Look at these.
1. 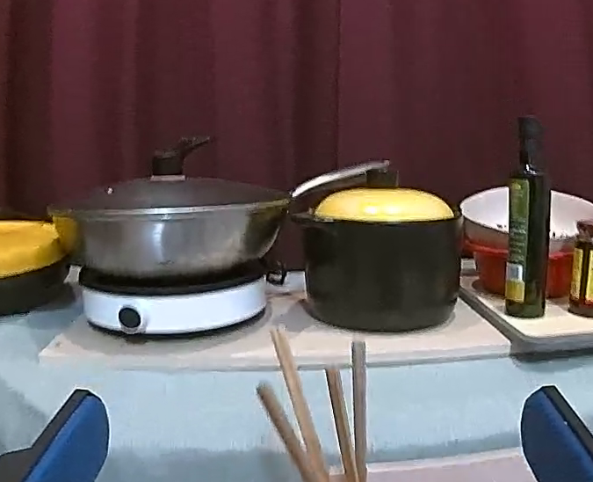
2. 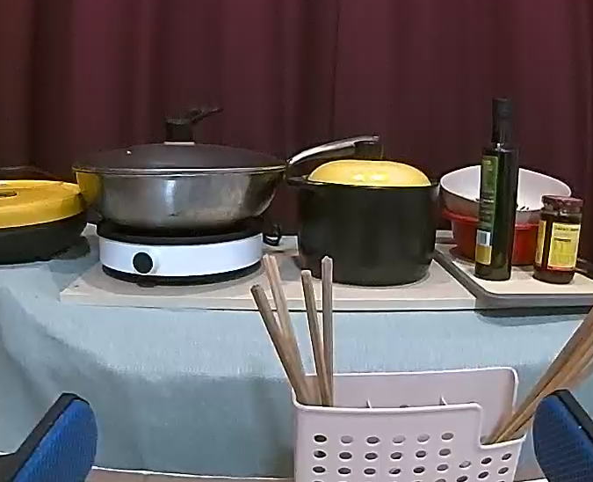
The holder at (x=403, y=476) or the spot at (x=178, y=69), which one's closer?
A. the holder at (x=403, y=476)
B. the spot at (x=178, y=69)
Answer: A. the holder at (x=403, y=476)
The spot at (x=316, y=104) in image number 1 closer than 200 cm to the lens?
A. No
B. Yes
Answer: B. Yes
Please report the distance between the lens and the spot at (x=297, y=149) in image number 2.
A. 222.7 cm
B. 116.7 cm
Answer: B. 116.7 cm
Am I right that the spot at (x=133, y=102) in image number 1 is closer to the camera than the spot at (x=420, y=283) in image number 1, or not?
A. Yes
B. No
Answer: B. No
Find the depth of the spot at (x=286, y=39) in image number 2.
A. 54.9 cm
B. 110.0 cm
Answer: B. 110.0 cm
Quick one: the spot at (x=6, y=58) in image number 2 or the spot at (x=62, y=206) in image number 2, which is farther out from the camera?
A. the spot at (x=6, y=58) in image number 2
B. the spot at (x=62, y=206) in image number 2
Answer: A. the spot at (x=6, y=58) in image number 2
